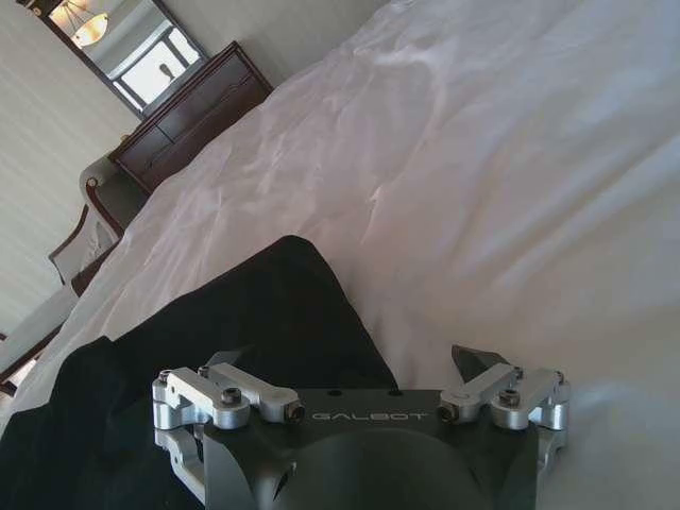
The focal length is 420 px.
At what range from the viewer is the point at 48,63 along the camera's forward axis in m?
2.86

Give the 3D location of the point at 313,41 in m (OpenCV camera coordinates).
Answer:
(-0.156, -1.626, 3.104)

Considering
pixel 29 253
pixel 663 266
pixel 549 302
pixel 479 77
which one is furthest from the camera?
pixel 29 253

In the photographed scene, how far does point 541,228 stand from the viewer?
22.4 centimetres

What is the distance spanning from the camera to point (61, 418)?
0.28m

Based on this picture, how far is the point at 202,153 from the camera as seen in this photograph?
4.473ft

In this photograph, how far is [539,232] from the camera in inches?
8.82

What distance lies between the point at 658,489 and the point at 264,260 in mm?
252

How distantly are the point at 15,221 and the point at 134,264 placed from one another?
3.21m

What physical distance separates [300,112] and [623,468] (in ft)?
2.76

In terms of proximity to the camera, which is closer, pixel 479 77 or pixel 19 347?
pixel 479 77

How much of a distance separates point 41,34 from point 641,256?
3.68 meters

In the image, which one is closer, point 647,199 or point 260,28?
point 647,199

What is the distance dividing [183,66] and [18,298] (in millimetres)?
2382

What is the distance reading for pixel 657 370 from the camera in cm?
15.2

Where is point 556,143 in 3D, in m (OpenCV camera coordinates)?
(0.138, -0.072, 0.259)

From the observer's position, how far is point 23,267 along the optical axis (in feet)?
11.13

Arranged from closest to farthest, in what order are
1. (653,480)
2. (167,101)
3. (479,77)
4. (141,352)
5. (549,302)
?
(653,480) < (549,302) < (141,352) < (479,77) < (167,101)

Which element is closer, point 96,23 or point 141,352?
point 141,352

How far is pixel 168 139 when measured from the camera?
279.2cm

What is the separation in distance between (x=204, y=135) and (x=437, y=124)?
2698 millimetres

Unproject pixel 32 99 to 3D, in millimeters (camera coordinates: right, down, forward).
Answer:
(-2149, -1134, 2936)

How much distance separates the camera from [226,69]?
267.7 cm
